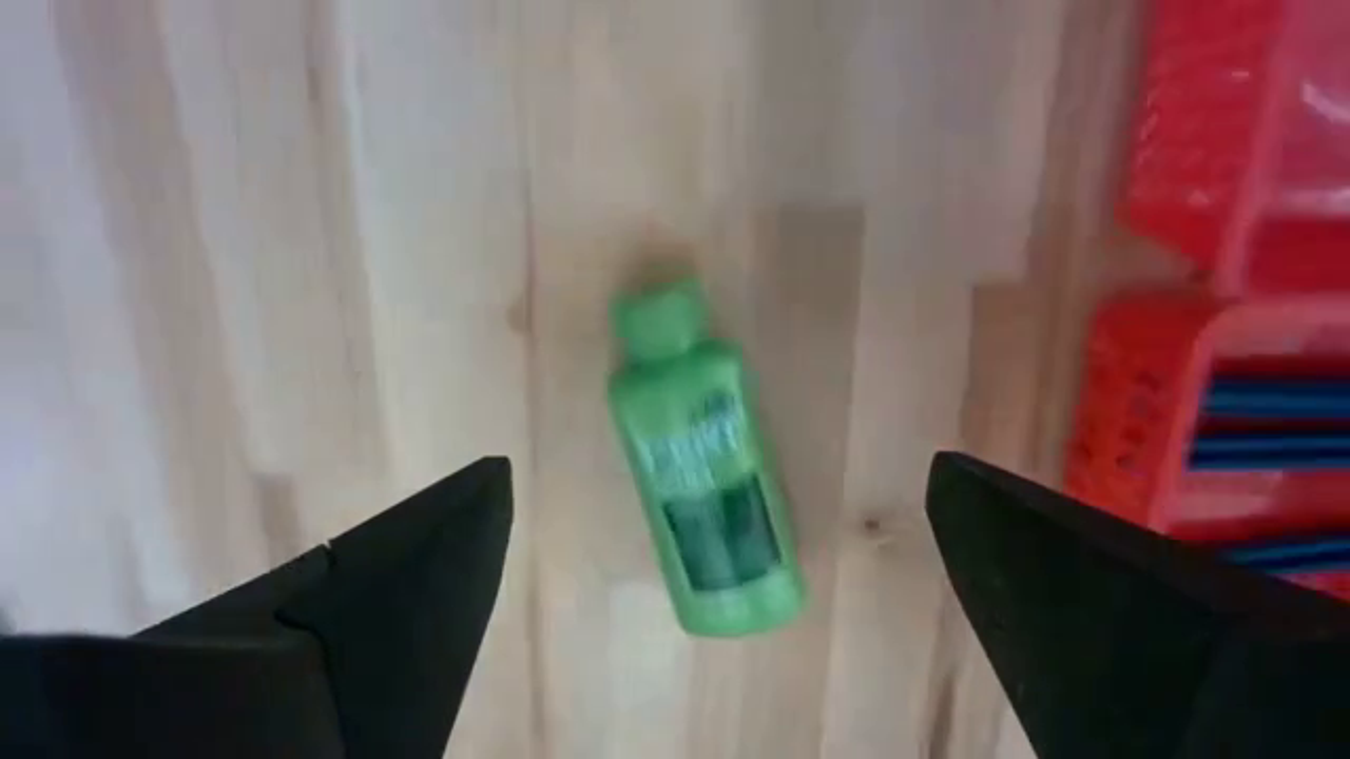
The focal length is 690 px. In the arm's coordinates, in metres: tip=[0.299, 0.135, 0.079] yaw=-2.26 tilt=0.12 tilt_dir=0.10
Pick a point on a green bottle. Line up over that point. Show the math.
Green bottle: at (707, 496)
Going straight down, the gripper lands at: (738, 389)
Error right in the picture ≈ -0.007 m
Error up in the picture ≈ -0.028 m
Picture right, in the arm's axes = (cos(yaw), sin(yaw)) = (cos(-2.26), sin(-2.26)) = (-0.636, -0.772)
Picture up, in the arm's axes = (-sin(yaw), cos(yaw)) = (0.772, -0.636)
Move = error right × picture right + error up × picture up = -0.007 × (-0.636, -0.772) + (-0.028) × (0.772, -0.636) = (-0.017, 0.023) m
New position = tip + move = (0.299, 0.135) + (-0.017, 0.023) = (0.282, 0.158) m
Distance to move = √((-0.017)² + 0.023²) = 0.029 m
Lined up before the move (within 0.02 m)? 0.029 ≥ 0.02, so no
